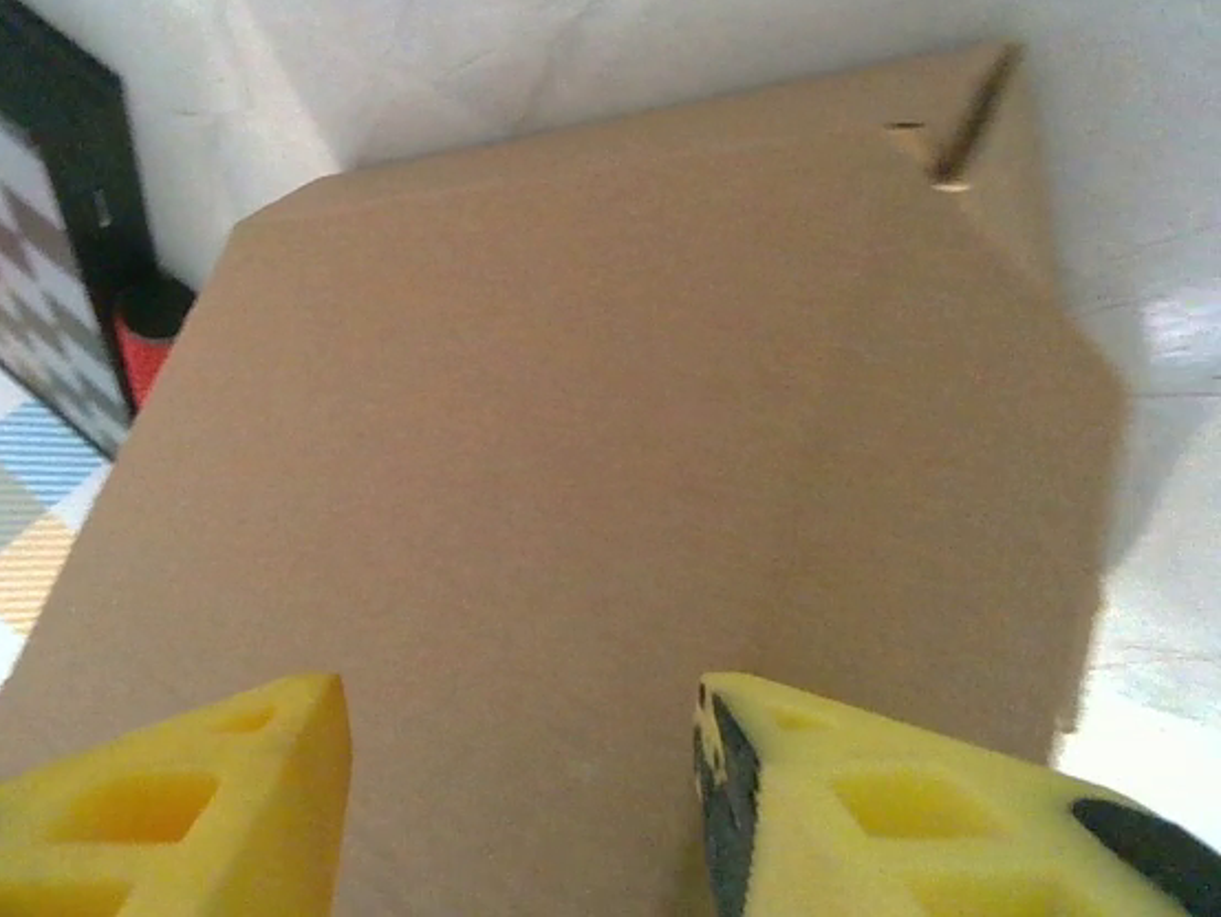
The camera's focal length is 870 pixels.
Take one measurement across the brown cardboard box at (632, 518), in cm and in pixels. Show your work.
Physical span ≈ 23.9 cm
Endpoints: (31, 639), (1120, 420)
Span in pixels = √((1120 − 31)² + (639 − 420)²) = 1111 px
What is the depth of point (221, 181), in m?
0.333
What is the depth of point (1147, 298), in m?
0.155
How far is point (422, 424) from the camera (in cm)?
15.6
